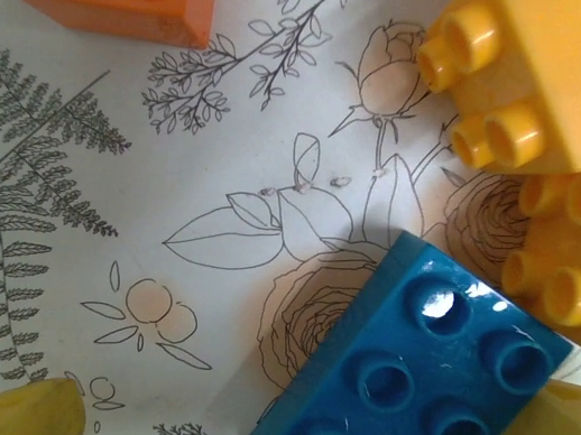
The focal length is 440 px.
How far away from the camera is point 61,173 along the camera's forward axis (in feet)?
0.31

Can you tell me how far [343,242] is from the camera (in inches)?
3.70

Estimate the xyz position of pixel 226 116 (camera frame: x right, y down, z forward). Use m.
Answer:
(-0.014, -0.021, 0.093)

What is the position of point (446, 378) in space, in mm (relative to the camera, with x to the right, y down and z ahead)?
(27, 28, 76)

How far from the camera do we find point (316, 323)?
3.77 inches

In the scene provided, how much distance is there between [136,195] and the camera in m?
0.10

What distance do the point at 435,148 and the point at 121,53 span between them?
0.226ft

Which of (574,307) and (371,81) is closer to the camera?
(574,307)

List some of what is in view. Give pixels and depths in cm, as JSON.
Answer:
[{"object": "blue lego", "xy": [407, 404], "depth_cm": 7.6}]

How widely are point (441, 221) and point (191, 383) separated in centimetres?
6.6

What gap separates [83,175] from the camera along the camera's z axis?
0.10 meters

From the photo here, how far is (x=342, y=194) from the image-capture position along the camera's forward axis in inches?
3.67

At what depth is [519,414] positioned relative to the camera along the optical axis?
0.272 feet

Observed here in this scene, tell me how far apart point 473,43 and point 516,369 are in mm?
54

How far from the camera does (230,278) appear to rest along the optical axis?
0.313ft

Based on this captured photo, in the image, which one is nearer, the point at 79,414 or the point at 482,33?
the point at 482,33

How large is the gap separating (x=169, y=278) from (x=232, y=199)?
23 millimetres
